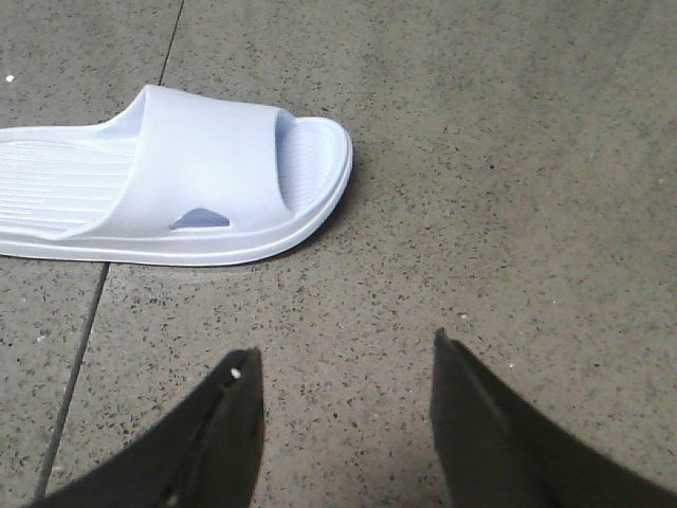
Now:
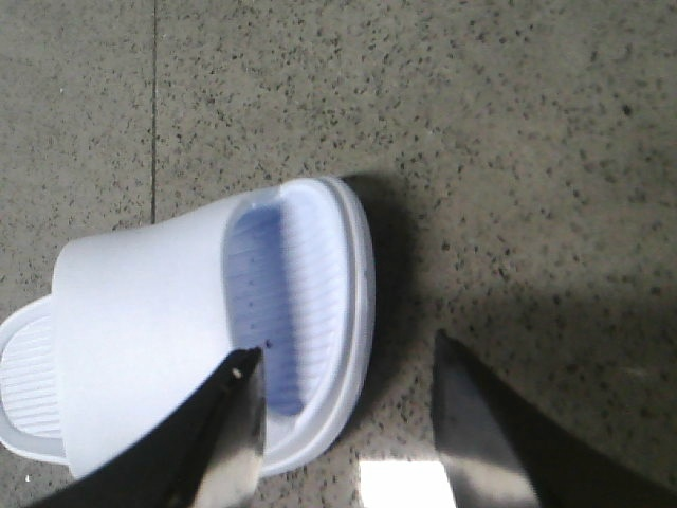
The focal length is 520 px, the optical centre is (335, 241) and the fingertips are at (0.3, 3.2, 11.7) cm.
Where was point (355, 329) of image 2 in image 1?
[331, 199]
